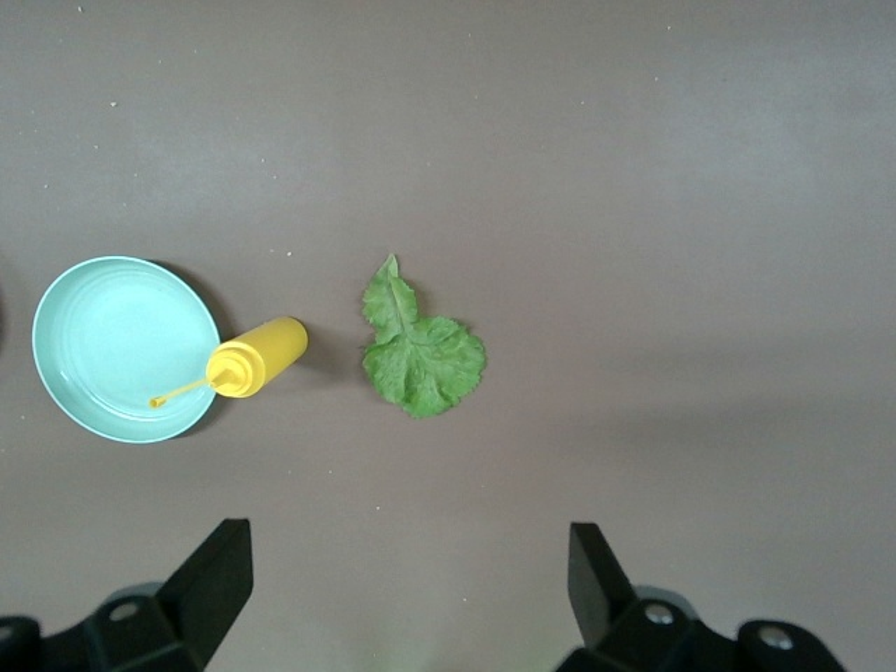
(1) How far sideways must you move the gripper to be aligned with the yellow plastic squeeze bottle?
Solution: 14.2 cm to the left.
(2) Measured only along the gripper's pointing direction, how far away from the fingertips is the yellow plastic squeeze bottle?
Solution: 26.7 cm.
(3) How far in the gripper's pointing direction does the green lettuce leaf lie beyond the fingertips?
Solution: 40.3 cm.
